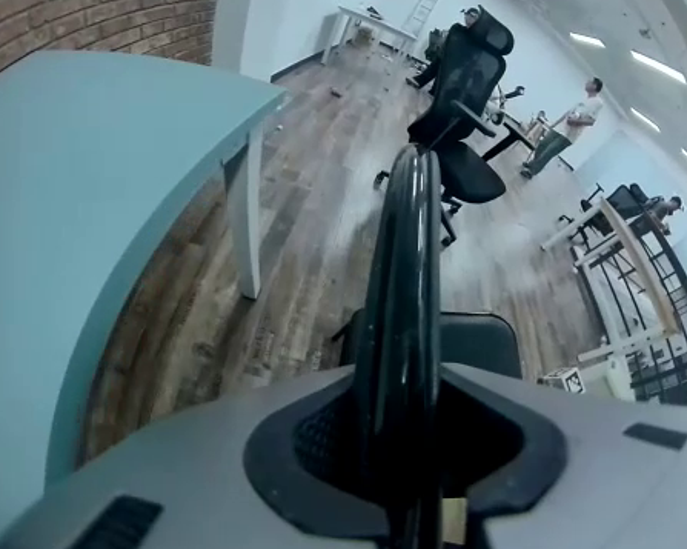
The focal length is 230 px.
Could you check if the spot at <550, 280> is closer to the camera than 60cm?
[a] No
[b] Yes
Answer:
a
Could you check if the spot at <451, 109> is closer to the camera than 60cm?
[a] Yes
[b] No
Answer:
b
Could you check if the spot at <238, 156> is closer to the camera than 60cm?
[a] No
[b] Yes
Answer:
b
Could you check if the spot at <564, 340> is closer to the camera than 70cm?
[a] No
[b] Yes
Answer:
a
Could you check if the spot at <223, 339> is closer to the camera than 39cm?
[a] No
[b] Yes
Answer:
a
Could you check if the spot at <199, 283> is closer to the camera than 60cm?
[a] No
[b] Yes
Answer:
a
